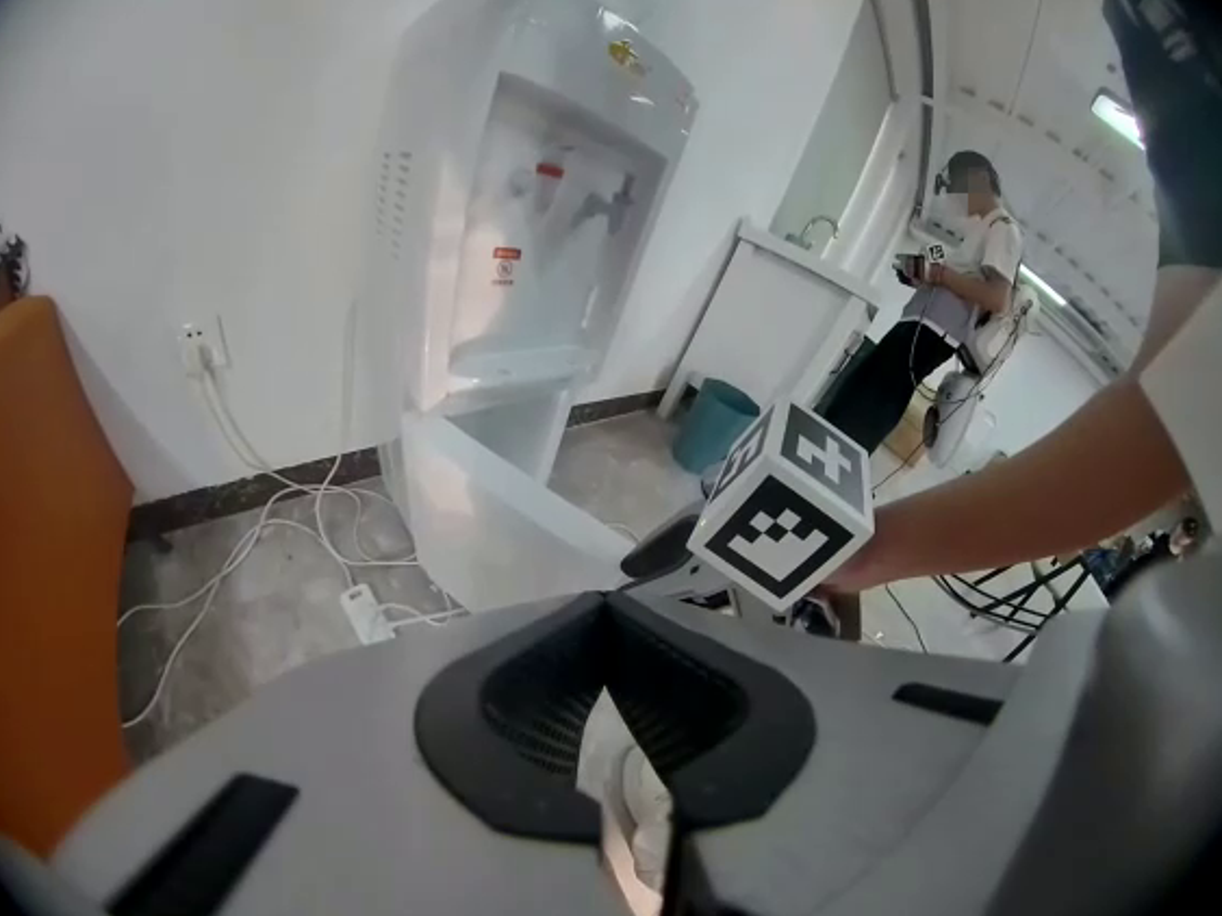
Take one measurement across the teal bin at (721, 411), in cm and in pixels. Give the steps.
Physical span ≈ 33.5 cm
Edge pixels: (694, 471), (735, 389)
Span in the image = sqrt((735 - 694)^2 + (471 - 389)^2) = 92 px
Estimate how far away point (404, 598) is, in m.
0.532
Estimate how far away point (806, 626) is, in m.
0.183
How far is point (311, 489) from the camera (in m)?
0.591
